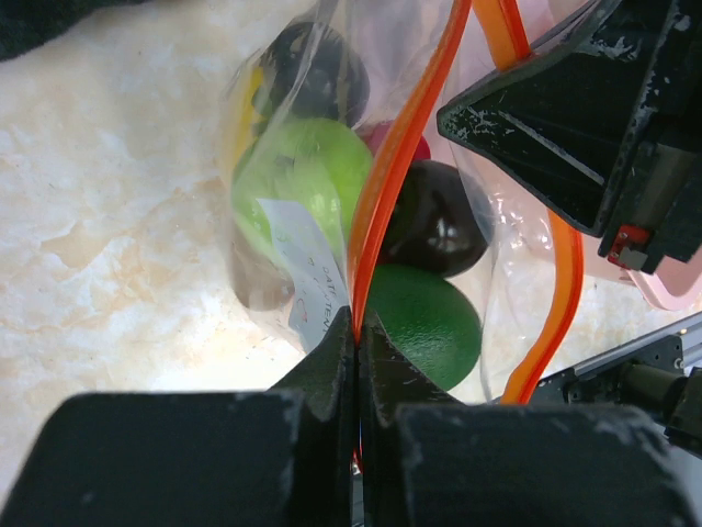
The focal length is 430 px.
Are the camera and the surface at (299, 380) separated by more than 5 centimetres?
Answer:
yes
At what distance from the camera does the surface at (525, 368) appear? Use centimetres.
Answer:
I'd estimate 19.9 centimetres.
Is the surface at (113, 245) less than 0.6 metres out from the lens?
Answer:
yes
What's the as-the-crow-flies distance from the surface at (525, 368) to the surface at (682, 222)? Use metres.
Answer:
It comes to 0.107 metres.
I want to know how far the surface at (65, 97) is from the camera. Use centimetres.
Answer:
About 28.8 centimetres from the camera.
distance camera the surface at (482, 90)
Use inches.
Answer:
Roughly 6.0 inches from the viewpoint.
